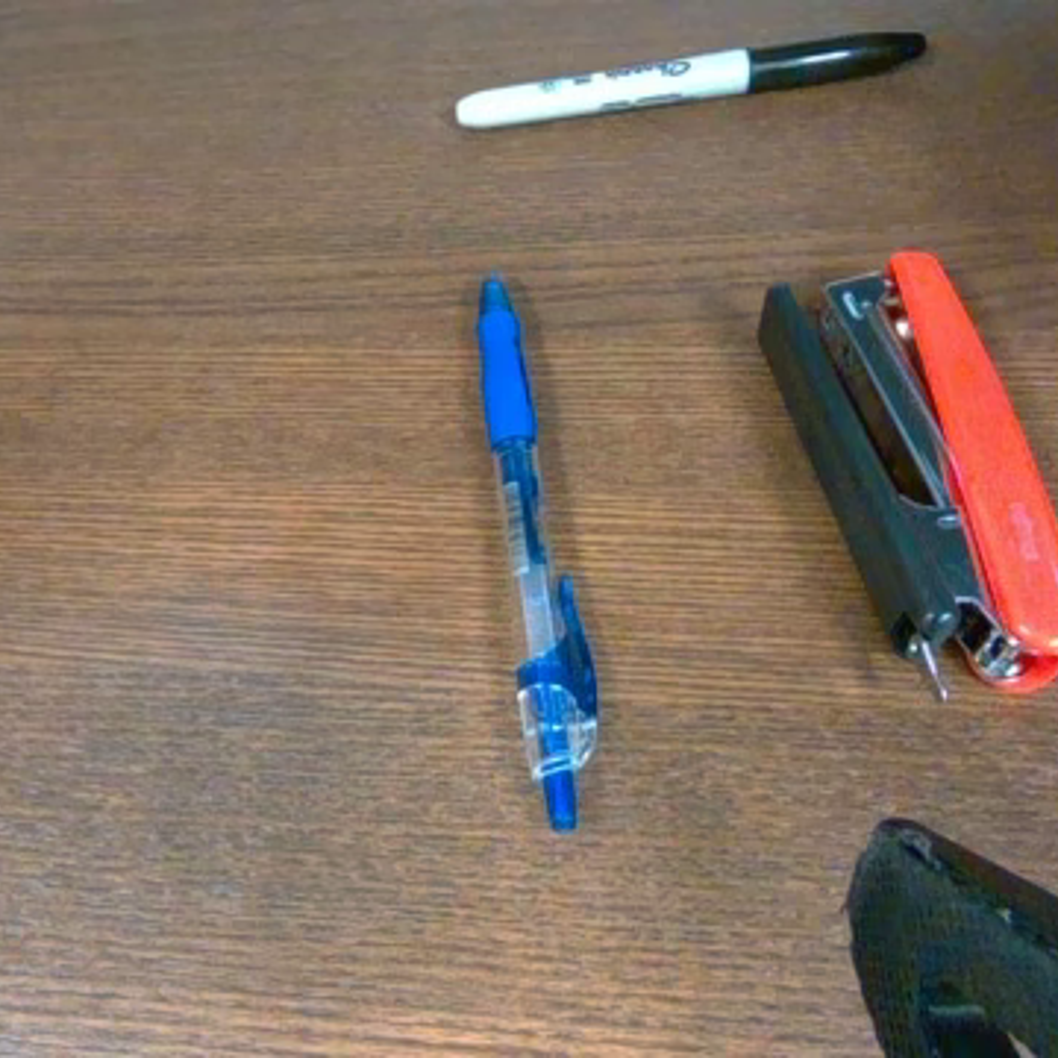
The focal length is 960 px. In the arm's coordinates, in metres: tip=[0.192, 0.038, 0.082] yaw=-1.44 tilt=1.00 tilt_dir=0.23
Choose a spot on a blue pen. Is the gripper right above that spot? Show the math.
Blue pen: pixel (556, 689)
Going straight down, the gripper lands at: (468, 976)
Gap right in the image ≈ 0.020 m
Gap up in the image ≈ 0.052 m
Image right, in the arm's axes = (cos(yaw), sin(yaw)) = (cos(-1.44), sin(-1.44)) = (0.130, -0.991)
Image up, in the arm's axes = (-sin(yaw), cos(yaw)) = (0.991, 0.130)
Move = gap right × image right + gap up × image up = 0.020 × (0.130, -0.991) + 0.052 × (0.991, 0.130) = (0.054, -0.013) m
New position = tip + move = (0.192, 0.038) + (0.054, -0.013) = (0.246, 0.025) m
Distance to move = √(0.054² + (-0.013)²) = 0.056 m
Lined up (within 0.02 m)? 0.056 ≥ 0.02, so no
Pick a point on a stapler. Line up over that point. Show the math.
Stapler: pixel (883, 368)
Going straight down, the gripper lands at: (468, 976)
Gap right in the image ≈ 0.097 m
Gap up in the image ≈ 0.118 m
Image right, in the arm's axes = (cos(yaw), sin(yaw)) = (cos(-1.44), sin(-1.44)) = (0.130, -0.991)
Image up, in the arm's axes = (-sin(yaw), cos(yaw)) = (0.991, 0.130)
Move = gap right × image right + gap up × image up = 0.097 × (0.130, -0.991) + 0.118 × (0.991, 0.130) = (0.130, -0.081) m
New position = tip + move = (0.192, 0.038) + (0.130, -0.081) = (0.322, -0.043) m
Distance to move = √(0.130² + (-0.081)²) = 0.153 m
Lined up before the move (within 0.02 m)? 0.153 ≥ 0.02, so no
